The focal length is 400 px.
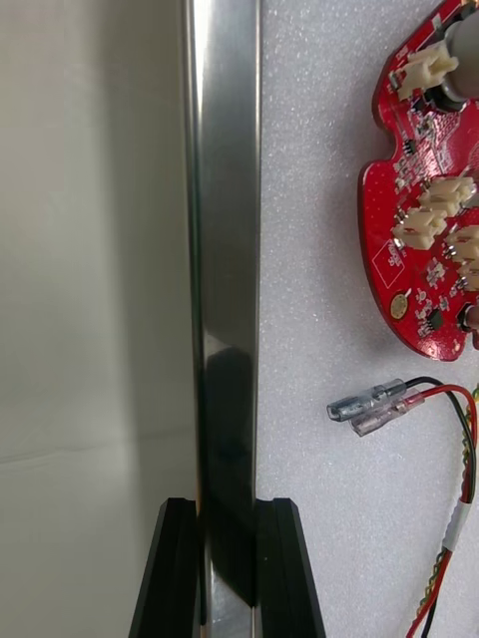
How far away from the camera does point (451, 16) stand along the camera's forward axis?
11.3 cm

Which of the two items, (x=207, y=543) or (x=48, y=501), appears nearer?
(x=207, y=543)

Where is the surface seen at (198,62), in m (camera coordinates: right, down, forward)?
(-0.006, -0.044, 0.067)

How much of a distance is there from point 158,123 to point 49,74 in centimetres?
2.6

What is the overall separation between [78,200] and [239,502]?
0.083 metres

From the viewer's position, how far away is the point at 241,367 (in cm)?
8.2

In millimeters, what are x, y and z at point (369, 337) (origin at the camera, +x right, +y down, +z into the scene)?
(52, 7, 149)

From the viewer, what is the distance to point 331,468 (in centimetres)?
16.2

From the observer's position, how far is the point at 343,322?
0.467ft

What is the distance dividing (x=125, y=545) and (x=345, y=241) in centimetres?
13.0

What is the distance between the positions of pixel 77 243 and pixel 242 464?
0.225ft

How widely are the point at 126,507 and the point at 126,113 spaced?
0.120 meters

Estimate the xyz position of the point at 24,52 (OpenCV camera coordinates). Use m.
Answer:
(-0.046, -0.059, 0.086)

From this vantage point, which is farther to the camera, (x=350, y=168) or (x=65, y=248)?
(x=350, y=168)

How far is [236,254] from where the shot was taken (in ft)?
0.251

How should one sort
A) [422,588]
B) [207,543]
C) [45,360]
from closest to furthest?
[207,543]
[45,360]
[422,588]

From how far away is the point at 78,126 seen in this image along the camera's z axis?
0.094 m

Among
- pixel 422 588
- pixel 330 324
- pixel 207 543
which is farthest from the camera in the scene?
pixel 422 588

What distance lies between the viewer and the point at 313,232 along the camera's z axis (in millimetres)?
128

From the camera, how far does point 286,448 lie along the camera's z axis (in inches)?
5.94

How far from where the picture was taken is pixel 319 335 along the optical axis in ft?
0.460

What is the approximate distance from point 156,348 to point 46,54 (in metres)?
0.077

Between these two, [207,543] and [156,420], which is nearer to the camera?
[207,543]
